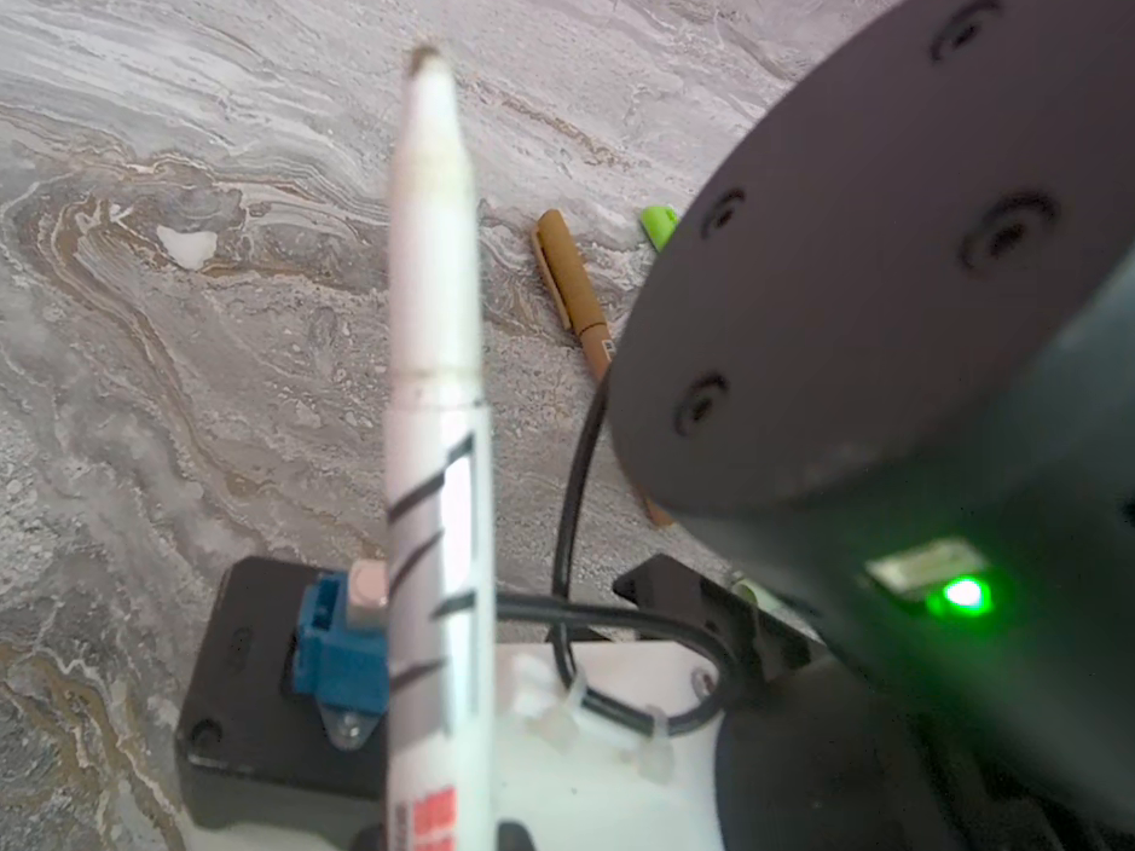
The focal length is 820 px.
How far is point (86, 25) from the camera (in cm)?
33.3
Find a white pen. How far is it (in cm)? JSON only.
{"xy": [435, 393], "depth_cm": 7.5}
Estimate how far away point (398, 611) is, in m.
0.074
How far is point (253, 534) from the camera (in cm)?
25.4
